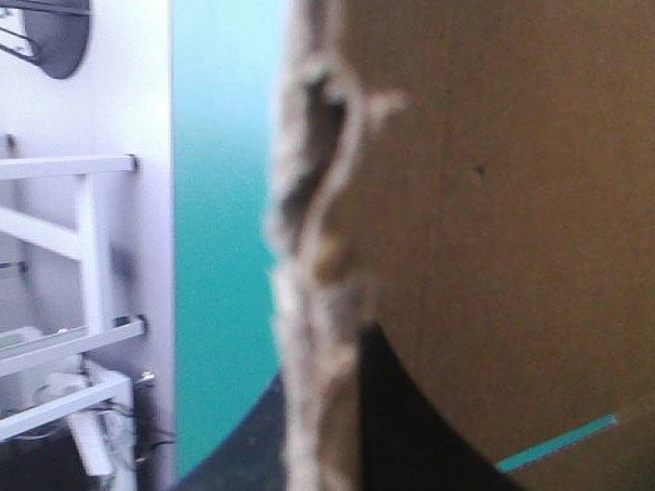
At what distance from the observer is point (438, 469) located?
0.072m

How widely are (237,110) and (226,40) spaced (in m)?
0.051

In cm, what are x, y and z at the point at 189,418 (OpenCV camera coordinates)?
(-11.9, 14.9, 55.2)

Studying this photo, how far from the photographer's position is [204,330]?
20.36 inches

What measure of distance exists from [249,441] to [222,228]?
410 mm

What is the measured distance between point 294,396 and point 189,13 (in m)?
0.435

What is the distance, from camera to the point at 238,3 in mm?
426

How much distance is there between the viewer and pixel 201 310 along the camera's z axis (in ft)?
1.691

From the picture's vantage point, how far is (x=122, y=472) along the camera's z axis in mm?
1918

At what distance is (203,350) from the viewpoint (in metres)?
0.521

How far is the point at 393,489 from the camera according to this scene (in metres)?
0.068

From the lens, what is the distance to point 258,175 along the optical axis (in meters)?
0.443

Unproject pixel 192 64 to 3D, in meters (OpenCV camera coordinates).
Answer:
(-0.104, -0.140, 0.472)

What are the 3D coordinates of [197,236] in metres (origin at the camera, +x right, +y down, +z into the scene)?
(-0.105, -0.008, 0.504)

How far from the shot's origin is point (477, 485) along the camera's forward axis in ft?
0.225

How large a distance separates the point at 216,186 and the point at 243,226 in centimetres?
4.2
